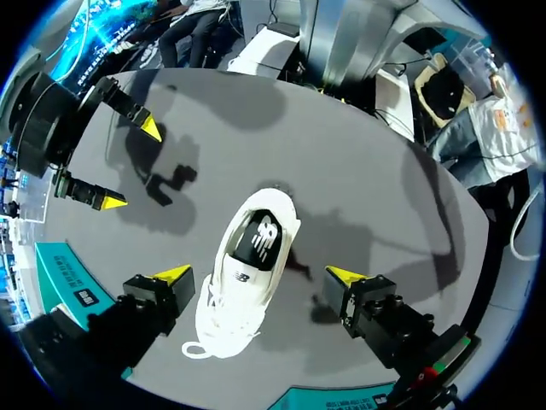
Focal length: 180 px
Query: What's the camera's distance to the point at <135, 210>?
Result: 29.8 centimeters.
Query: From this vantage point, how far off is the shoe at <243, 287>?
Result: 18.4 centimeters.
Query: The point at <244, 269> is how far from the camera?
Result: 18.5 centimeters.
